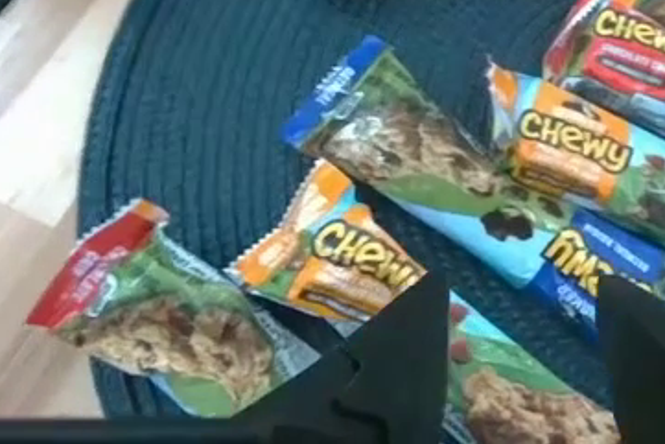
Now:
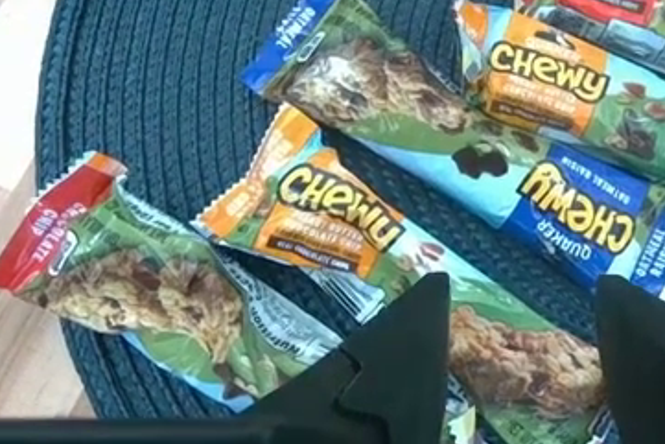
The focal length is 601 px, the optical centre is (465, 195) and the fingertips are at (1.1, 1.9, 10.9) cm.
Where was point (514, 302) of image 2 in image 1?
[534, 364]
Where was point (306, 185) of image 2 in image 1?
[340, 240]
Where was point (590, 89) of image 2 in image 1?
[614, 160]
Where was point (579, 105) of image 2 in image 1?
[603, 175]
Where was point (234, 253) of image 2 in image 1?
[265, 302]
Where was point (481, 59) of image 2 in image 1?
[511, 127]
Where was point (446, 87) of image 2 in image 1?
[476, 150]
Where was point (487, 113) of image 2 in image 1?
[514, 178]
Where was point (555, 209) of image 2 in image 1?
[577, 274]
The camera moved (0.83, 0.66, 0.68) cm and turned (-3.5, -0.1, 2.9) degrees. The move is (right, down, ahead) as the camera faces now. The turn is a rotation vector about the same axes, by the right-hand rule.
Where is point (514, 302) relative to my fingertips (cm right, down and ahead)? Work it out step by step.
Match in image 1: (534, 364)
Lens distortion: small
Without the rotation = (534, 364) rotated by (3.5, 0.1, -2.9) degrees = (541, 321)
Disparity in x = 541 - 514 = 27 px
Pixels from centre = 541 - 465 = 76 px
Depth = (focal length × move right - pixels from centre × move ahead) / disparity = (601 × 0.83 - 76 × 0.68) / 27 = (498.83 - 51.68) / 27 = 447.15 / 27 = 16.6 cm
Right of the camera = (x - centre x) × depth / focal length = (514 - 465) × 16.6 / 601 = 1.4 cm
Down from the camera = (y - centre y) × depth / focal length = (302 - 195) × 16.6 / 601 = 3.0 cm
From the fingertips = (right, down, depth) - fingertips = (1.4, 3.0, 16.6) - (1.1, 1.9, 10.9) = (0.3, 1.1, 5.7) cm
Between the fingers? no
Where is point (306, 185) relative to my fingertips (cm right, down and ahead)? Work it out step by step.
Match in image 1: (340, 240)
Lens distortion: small
Without the rotation = (340, 240) rotated by (3.5, 0.1, -2.9) degrees = (343, 209)
Disparity in x = 343 - 306 = 37 px
Pixels from centre = 343 - 465 = -122 px
Depth = (focal length × move right - pixels from centre × move ahead) / disparity = (601 × 0.83 - (-122) × 0.68) / 37 = (498.83 - (-82.96)) / 37 = 581.79 / 37 = 15.7 cm
Right of the camera = (x - centre x) × depth / focal length = (306 - 465) × 15.7 / 601 = -4.2 cm
Down from the camera = (y - centre y) × depth / focal length = (185 - 195) × 15.7 / 601 = -0.3 cm
From the fingertips = (right, down, depth) - fingertips = (-4.2, -0.3, 15.7) - (1.1, 1.9, 10.9) = (-5.3, -2.2, 4.8) cm
Between the fingers? no
